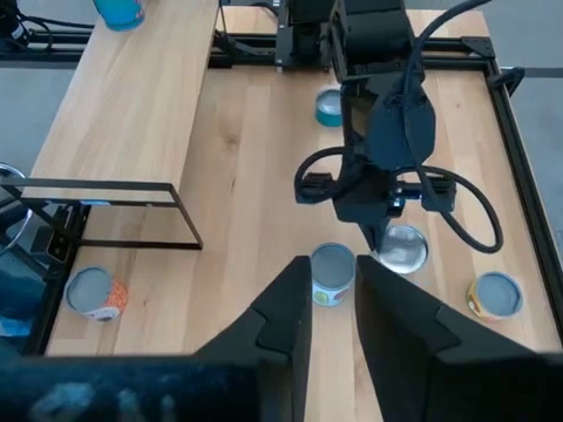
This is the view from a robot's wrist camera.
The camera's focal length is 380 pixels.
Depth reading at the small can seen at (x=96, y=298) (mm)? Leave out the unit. 501
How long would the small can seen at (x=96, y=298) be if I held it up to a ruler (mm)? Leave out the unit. 81
